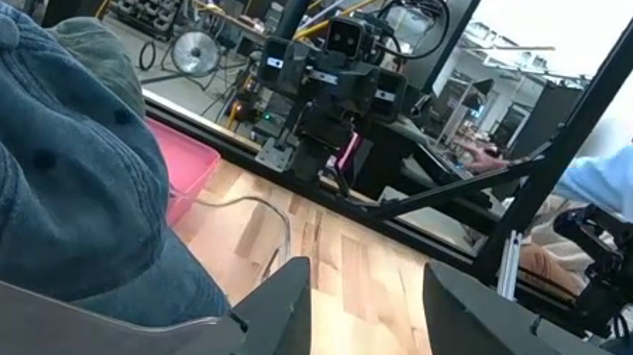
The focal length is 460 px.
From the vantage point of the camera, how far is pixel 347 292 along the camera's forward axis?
0.39m

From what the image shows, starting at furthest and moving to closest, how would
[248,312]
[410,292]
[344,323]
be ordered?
[410,292]
[344,323]
[248,312]

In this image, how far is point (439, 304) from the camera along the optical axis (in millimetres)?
92

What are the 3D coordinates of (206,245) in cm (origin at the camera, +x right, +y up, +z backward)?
(-8.6, -5.4, -36.2)

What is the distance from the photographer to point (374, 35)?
1.872ft

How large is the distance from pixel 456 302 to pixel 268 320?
0.116 ft

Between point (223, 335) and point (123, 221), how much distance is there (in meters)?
0.17

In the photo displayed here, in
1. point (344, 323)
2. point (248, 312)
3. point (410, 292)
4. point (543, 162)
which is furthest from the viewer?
point (543, 162)

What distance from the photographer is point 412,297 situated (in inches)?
17.19

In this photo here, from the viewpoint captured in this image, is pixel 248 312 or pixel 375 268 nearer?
pixel 248 312

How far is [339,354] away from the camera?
1.053 feet

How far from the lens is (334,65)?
57.1 centimetres

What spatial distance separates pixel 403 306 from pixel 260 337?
375 millimetres

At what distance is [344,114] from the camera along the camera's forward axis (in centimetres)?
58.0

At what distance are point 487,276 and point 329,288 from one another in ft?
0.94

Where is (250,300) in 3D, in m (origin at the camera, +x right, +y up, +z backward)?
(-0.012, -0.022, -0.080)

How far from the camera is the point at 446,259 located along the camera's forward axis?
0.57 meters

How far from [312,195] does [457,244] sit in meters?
0.23

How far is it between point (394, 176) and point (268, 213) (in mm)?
330

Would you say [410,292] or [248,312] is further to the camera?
[410,292]

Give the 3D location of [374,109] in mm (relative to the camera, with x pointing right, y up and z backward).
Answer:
(73, 86, -578)

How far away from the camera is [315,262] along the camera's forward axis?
0.41 meters
